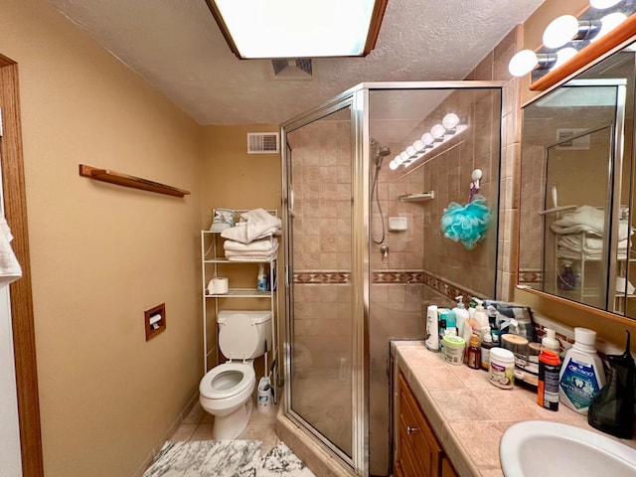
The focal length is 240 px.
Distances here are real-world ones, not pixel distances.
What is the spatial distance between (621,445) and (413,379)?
1.64 ft

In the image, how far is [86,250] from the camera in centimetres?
112

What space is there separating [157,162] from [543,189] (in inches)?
80.8

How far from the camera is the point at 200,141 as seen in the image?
2111 mm

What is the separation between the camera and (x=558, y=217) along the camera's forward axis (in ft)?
2.94

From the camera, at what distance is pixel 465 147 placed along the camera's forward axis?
55.2 inches

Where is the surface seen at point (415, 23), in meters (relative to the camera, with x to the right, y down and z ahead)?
(0.43, -0.94, 1.06)

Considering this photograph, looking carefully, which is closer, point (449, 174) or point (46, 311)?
point (46, 311)

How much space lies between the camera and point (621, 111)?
2.31ft

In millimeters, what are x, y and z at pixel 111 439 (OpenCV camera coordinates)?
(-1038, 1013, 1226)

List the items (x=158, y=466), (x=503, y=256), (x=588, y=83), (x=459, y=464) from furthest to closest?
(x=158, y=466) > (x=503, y=256) > (x=588, y=83) > (x=459, y=464)

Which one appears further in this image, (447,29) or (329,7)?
(447,29)

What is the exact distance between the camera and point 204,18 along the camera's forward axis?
103 centimetres

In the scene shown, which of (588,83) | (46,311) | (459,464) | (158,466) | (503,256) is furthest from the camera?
(158,466)

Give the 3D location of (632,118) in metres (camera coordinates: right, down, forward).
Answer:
(0.87, -0.33, 0.68)

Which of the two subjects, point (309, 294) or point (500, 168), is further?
point (309, 294)

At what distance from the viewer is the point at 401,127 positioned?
4.99 feet

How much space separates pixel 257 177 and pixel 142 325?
1.35m

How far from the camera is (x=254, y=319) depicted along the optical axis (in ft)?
6.40

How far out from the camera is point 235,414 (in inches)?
66.4

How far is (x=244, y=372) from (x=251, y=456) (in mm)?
487

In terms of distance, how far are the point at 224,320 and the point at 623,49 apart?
2.39 metres

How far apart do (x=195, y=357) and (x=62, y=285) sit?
4.19 ft
